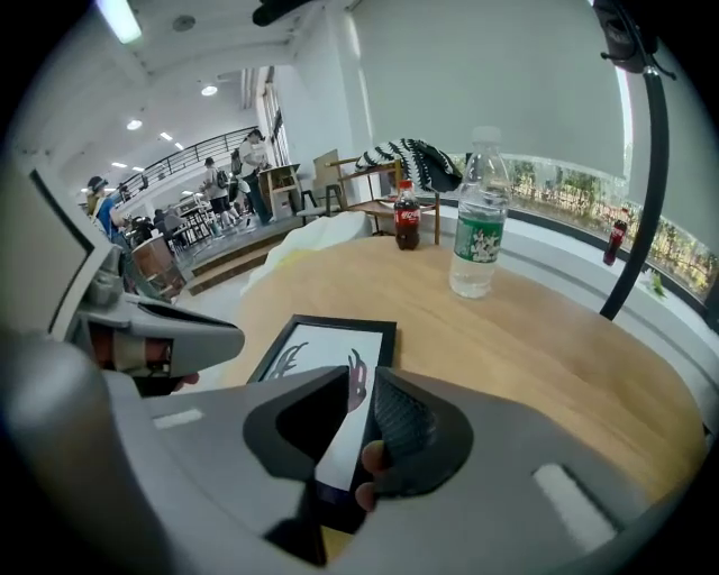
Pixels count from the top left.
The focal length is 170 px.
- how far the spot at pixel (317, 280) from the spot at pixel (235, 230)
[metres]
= 3.333
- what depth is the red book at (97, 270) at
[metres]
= Not in view
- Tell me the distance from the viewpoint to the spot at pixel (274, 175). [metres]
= 2.137
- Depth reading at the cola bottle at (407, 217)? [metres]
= 0.376
